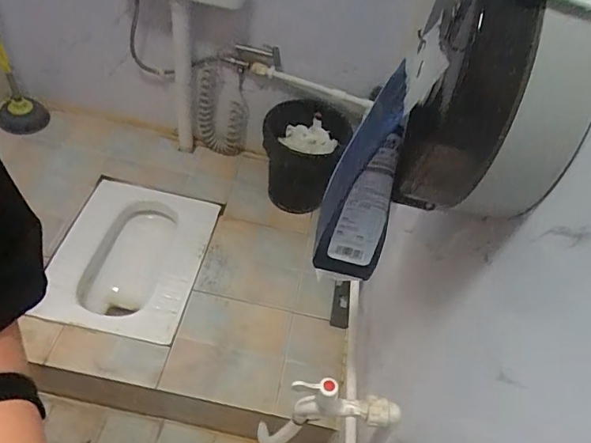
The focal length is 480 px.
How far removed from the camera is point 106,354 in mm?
1226

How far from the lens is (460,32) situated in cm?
48.6

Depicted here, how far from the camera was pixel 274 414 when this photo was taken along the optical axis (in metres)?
1.19

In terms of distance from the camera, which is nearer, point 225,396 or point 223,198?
point 225,396

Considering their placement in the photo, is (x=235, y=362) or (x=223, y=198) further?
(x=223, y=198)

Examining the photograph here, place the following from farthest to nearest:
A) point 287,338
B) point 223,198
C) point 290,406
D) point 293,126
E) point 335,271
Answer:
point 223,198
point 293,126
point 287,338
point 290,406
point 335,271

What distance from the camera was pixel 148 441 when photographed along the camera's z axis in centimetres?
128.2

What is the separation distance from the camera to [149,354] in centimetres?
125.3

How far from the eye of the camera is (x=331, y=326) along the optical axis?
4.450 ft

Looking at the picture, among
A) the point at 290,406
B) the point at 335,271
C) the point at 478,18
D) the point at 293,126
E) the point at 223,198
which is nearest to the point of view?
the point at 478,18

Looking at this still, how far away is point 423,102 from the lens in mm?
535

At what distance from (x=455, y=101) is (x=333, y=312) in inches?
37.38

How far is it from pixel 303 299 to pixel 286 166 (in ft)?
1.47

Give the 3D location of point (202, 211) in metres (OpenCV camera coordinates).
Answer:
(-0.302, -0.032, 1.574)

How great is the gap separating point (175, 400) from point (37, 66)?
1.19m

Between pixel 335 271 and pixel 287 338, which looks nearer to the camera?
pixel 335 271

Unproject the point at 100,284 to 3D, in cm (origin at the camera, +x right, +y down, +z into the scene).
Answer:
(-61.8, 19.9, 153.5)

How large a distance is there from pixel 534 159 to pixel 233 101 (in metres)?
1.24

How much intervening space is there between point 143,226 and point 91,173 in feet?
0.84

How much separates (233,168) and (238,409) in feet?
2.72

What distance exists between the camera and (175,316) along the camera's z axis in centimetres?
134.4

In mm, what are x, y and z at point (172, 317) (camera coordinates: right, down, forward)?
(-340, 266, 1339)

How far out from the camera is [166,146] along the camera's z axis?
174.0cm
